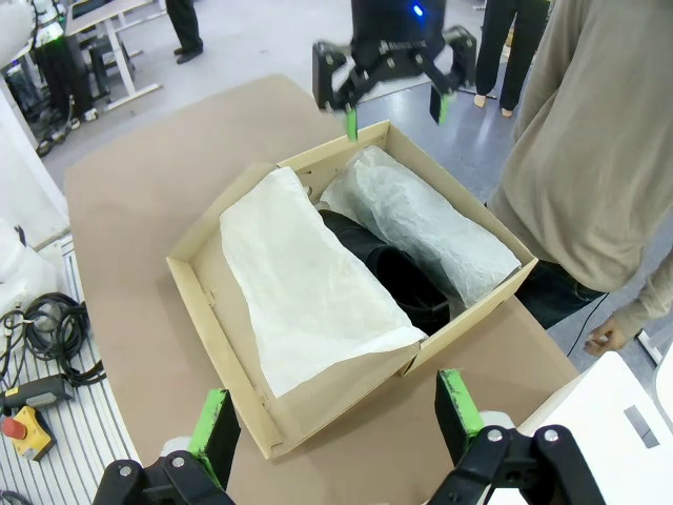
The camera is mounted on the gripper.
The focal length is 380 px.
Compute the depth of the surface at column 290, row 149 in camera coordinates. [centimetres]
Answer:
Approx. 71cm.
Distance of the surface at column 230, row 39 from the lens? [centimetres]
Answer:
Approx. 267cm.
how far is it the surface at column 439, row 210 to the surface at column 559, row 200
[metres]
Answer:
Approx. 0.18m.
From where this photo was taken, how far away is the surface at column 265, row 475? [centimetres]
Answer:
Approx. 43cm.
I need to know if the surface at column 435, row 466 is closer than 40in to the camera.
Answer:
Yes.
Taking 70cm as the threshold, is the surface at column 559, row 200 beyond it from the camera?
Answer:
No.
